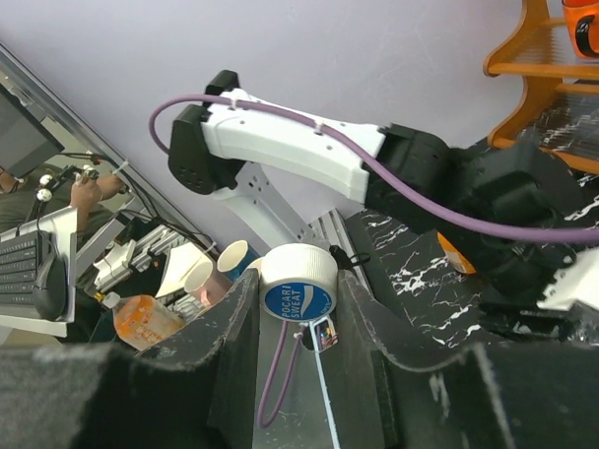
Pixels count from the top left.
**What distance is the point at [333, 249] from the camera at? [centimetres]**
62.0 cm.

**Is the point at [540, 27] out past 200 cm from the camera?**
No.

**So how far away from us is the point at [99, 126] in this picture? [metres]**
0.756 m.

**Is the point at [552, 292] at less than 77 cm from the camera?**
Yes.

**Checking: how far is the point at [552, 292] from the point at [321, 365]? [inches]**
15.6 in.

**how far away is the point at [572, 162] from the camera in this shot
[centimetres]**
60.3 cm.

